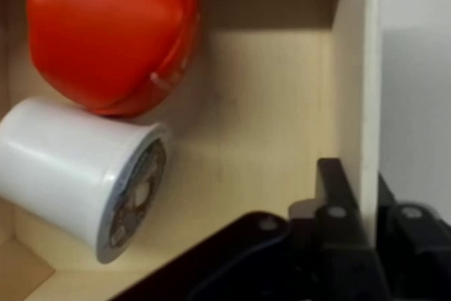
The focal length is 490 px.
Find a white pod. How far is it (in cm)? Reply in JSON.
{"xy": [58, 161], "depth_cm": 15.5}
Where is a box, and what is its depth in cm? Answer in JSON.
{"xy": [278, 107], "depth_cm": 19.0}
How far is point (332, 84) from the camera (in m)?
0.18
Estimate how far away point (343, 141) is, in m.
0.16
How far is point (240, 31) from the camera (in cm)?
18.8
